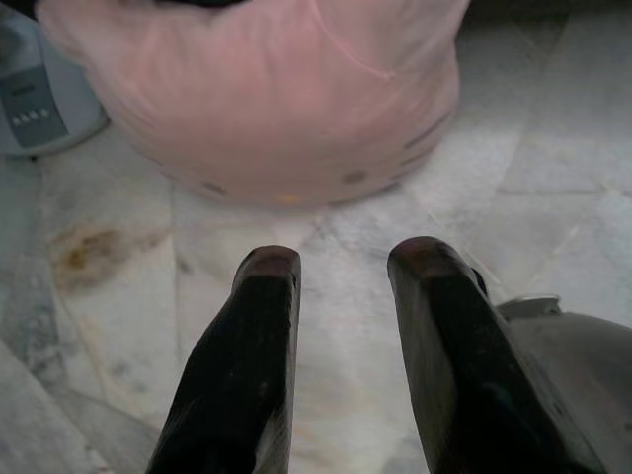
[request] distance from the spot at pixel x=152, y=23 to the pink pillow at pixel x=267, y=98 (centimeters)?
[reply] 12.5 cm.
[request] From the camera's viewpoint, is the pink pillow at pixel x=267, y=98 closer in than the spot at pixel x=267, y=294? (Y/N)
[reply] N.
[request] What depth does the camera see the spot at pixel x=152, y=23 at (centimeters)?
[reply] 36.9 cm.
[request] Seen from the camera, which is farther off, the spot at pixel x=417, y=58 or the spot at pixel x=58, y=239?
[reply] The spot at pixel x=58, y=239.
[request] Judging from the image, how far is the spot at pixel x=417, y=58 from the spot at pixel x=286, y=241 (centimeters)?
[reply] 36.5 cm.
[request] What's the z-distance of the spot at pixel x=286, y=241 from the camera (centimeters)?
[reply] 65.5 cm.
[request] Is the spot at pixel x=158, y=411 out past 40 cm from the camera? (Y/N)
[reply] Y.
